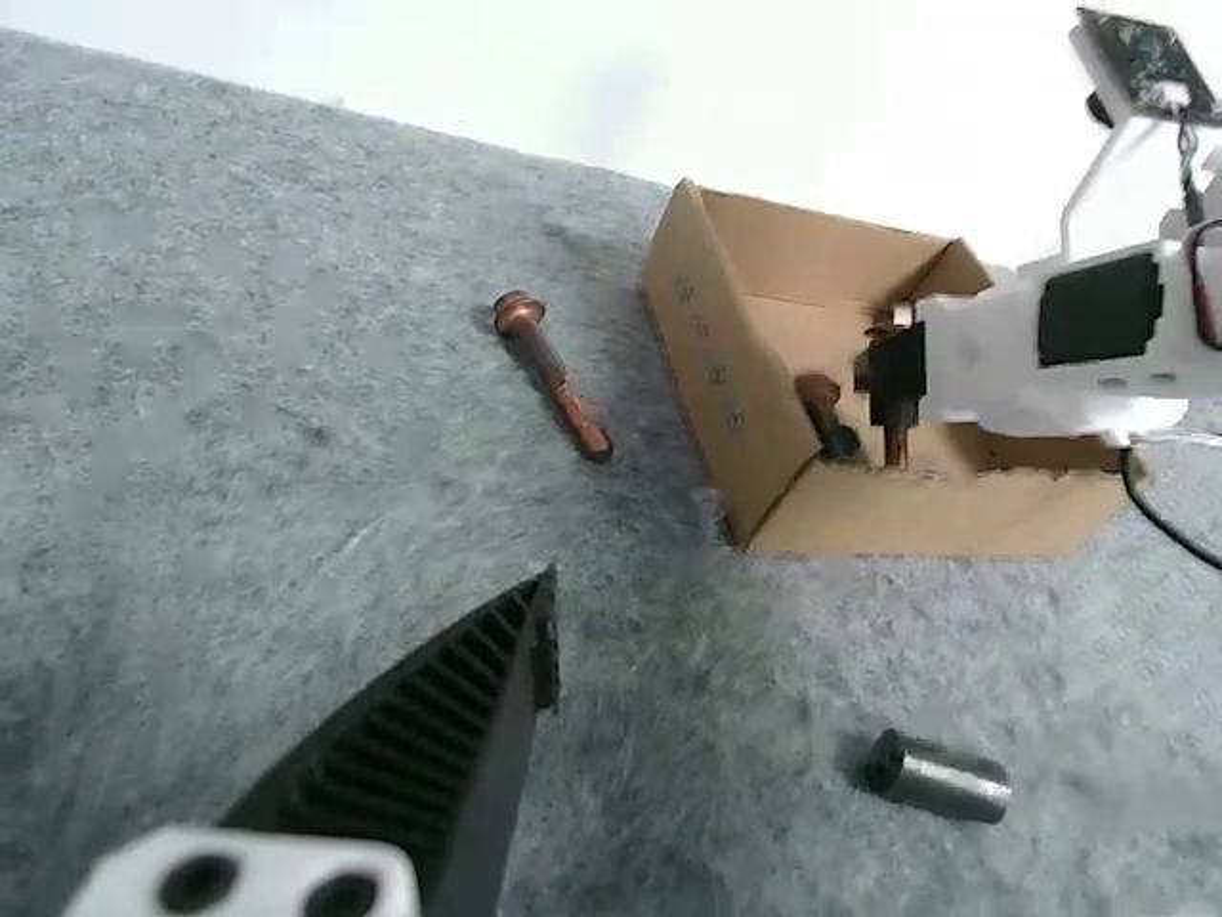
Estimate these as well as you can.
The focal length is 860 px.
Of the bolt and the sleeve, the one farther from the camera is the bolt.
